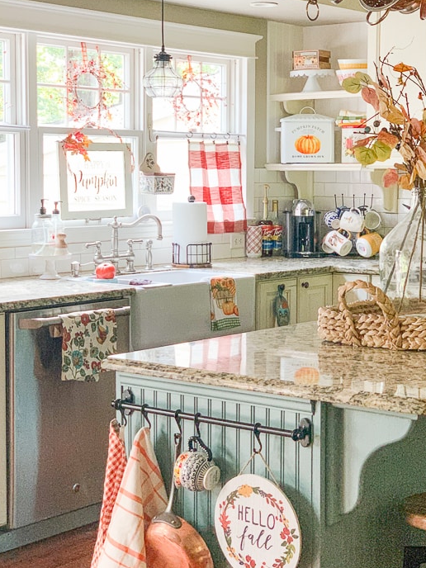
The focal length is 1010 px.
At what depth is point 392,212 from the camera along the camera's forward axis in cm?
601

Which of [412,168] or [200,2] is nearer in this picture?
[412,168]

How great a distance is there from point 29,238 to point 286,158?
73.0 inches

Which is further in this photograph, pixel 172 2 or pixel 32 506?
pixel 172 2

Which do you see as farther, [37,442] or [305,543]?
[37,442]

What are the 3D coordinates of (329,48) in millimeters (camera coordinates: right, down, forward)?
(718, -1449, 6197)

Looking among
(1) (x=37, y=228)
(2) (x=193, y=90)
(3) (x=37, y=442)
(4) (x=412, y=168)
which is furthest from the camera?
(2) (x=193, y=90)

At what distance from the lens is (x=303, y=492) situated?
2.37m

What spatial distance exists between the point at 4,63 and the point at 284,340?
8.47 feet

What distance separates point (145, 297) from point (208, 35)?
1.89 metres

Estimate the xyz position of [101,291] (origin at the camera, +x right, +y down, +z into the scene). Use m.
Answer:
(-0.48, 0.03, 4.30)

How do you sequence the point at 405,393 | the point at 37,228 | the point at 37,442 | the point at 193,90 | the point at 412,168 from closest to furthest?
the point at 405,393 < the point at 412,168 < the point at 37,442 < the point at 37,228 < the point at 193,90

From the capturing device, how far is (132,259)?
523cm

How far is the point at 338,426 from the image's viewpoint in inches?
91.6

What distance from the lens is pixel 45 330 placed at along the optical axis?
4.06 meters

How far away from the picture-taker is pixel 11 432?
3.99m

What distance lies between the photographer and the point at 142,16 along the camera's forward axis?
17.5 feet

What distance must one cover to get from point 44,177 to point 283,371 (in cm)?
291

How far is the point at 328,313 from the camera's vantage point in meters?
2.88

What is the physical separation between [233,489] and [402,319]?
2.29ft

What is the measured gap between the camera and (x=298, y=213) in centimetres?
605

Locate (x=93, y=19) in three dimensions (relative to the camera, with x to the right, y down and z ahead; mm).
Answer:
(-600, -1331, 5092)

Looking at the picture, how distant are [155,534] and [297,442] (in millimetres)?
460
